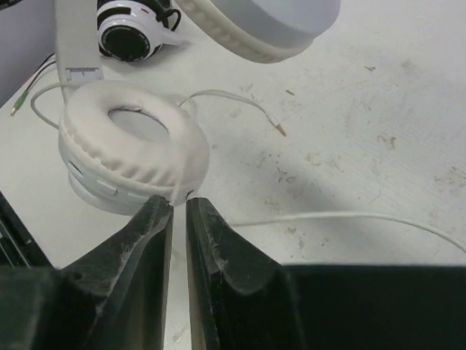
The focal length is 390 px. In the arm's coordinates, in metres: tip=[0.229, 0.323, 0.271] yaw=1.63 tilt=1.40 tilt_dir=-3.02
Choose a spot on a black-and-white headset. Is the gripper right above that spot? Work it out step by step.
Black-and-white headset: at (136, 12)
Going straight down, the gripper lands at: (284, 304)
Gap right in the picture ≈ -0.129 m
Gap up in the picture ≈ 0.347 m
Picture right, in the arm's axes = (cos(yaw), sin(yaw)) = (cos(1.63), sin(1.63)) = (-0.059, 0.998)
Picture up, in the arm's axes = (-sin(yaw), cos(yaw)) = (-0.998, -0.059)
Move = gap right · picture right + gap up · picture up = -0.129 · (-0.059, 0.998) + 0.347 · (-0.998, -0.059) = (-0.339, -0.149) m
Target = tip + move = (0.229, 0.323) + (-0.339, -0.149) = (-0.110, 0.174) m
Length of the move = √((-0.339)² + (-0.149)²) = 0.370 m
Lined up (within 0.02 m)? 0.370 ≥ 0.02, so no
